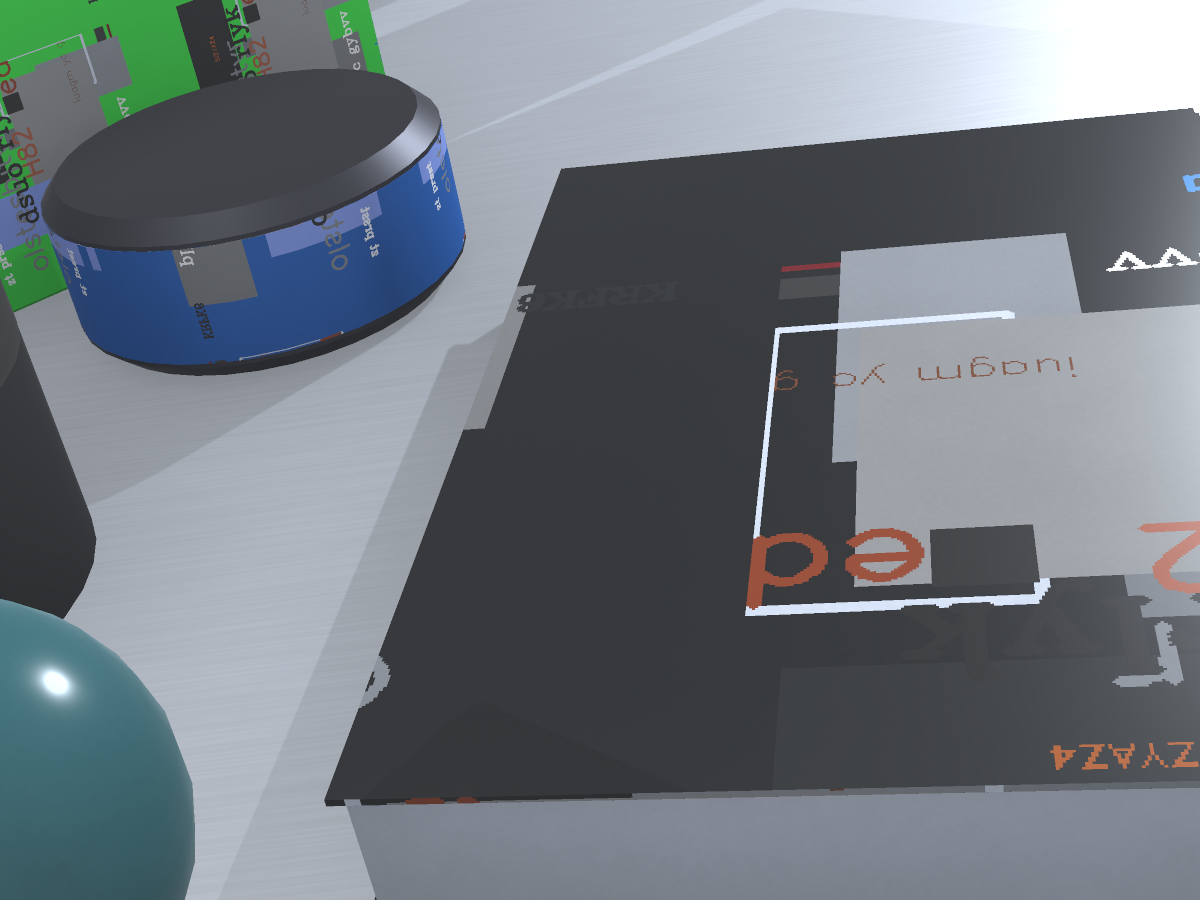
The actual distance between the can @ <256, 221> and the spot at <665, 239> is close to 7.8 cm.
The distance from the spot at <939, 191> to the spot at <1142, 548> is 11.4 cm.
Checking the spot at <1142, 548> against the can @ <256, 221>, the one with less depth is the spot at <1142, 548>.
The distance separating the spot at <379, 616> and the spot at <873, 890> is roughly 9.9 cm.
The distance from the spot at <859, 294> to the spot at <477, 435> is 6.9 cm.
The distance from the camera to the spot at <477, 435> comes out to 26.8 cm.
